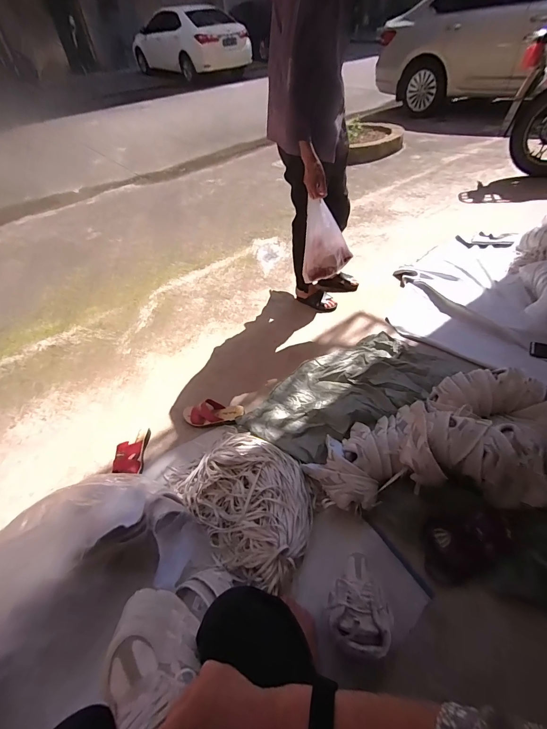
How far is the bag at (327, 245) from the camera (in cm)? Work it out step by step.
Endpoints: (321, 198), (314, 284)
Physical size ≈ 30.9 cm
Size in the image = √((321 − 314)² + (284 − 198)²) = 86 px
Focal length ≈ 340 px
Distance = focal length × physical size ÷ size in the image = 340 × 30.9 ÷ 86 = 122.2 cm
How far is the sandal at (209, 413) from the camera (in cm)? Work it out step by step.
Endpoints: (183, 417), (243, 408)
Physical size ≈ 21.3 cm
Size in the image = √((243 − 183)² + (417 − 408)²) = 61 px
Distance = focal length × physical size ÷ size in the image = 340 × 21.3 ÷ 61 = 118.7 cm
